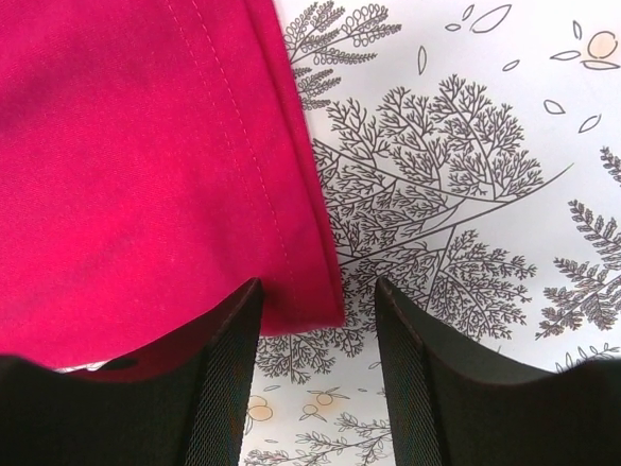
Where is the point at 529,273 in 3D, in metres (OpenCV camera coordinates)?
(0.076, 0.014, 0.143)

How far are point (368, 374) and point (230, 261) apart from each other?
72 mm

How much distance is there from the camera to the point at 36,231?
0.511 ft

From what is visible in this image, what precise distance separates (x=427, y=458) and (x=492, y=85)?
10.1 cm

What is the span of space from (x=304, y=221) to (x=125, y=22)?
8.1 cm

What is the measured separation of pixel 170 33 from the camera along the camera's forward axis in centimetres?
12.4

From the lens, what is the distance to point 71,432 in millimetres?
45

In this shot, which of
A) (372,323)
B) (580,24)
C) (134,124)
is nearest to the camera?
(580,24)

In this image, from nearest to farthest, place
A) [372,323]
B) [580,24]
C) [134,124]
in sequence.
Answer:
[580,24], [134,124], [372,323]

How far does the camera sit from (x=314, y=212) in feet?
0.46

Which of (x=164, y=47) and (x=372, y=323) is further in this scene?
(x=372, y=323)

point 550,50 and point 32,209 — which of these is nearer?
point 550,50

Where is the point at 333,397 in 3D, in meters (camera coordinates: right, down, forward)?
(0.010, 0.069, 0.174)

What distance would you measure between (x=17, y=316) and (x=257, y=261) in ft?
0.35

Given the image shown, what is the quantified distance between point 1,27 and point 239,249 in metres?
0.10

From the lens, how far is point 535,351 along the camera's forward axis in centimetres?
15.5

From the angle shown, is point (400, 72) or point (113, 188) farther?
point (113, 188)

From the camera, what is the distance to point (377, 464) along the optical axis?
0.19 meters

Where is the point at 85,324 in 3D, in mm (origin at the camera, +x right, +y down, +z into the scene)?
(-91, 37, 169)

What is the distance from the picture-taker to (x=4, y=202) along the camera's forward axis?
0.15 meters

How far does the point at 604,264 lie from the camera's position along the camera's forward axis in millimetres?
139

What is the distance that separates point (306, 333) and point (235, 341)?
0.06m

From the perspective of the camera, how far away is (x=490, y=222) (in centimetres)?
13.7
